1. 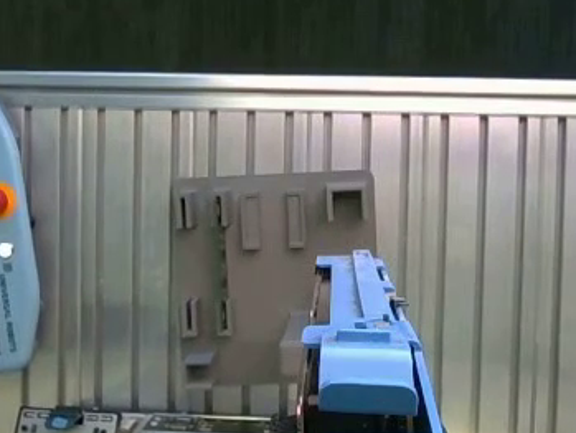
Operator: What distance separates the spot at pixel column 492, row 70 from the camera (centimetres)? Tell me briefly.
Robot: It's 145.7 centimetres away.
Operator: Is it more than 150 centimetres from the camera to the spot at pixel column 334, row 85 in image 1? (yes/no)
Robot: no
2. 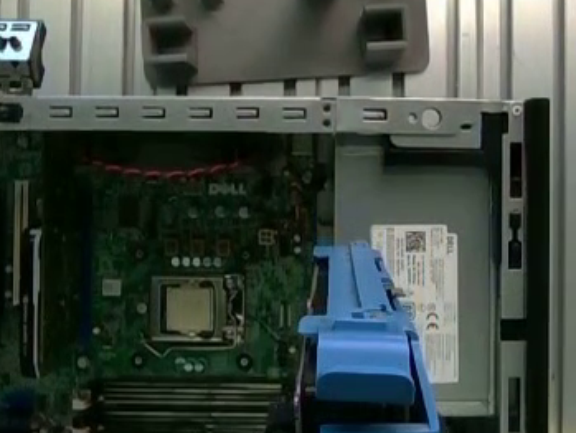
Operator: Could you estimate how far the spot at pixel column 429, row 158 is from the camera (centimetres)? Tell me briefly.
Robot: About 31.7 centimetres.
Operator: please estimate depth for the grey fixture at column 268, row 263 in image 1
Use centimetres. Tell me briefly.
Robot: Depth: 67.6 centimetres.
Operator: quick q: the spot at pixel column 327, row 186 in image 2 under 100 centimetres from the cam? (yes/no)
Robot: yes
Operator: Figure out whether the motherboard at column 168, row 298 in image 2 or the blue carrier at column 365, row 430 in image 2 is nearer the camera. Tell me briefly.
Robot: Looks like the blue carrier.
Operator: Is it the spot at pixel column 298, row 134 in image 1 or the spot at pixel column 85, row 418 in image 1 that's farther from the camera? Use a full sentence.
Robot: The spot at pixel column 298, row 134 in image 1 is deeper.
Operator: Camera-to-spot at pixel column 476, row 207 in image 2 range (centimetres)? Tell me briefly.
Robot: Maybe 31.7 centimetres.
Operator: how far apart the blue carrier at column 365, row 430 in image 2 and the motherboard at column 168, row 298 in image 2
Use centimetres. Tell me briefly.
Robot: Somewhere around 36.0 centimetres.
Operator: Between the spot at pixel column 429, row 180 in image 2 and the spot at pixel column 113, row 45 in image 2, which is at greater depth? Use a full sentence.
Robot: The spot at pixel column 113, row 45 in image 2 lies farther out.
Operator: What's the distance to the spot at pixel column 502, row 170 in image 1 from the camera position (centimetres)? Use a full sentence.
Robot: The spot at pixel column 502, row 170 in image 1 sits about 66.1 centimetres away.
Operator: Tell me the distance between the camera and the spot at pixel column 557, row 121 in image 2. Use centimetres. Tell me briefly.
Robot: Its depth is about 47.1 centimetres.
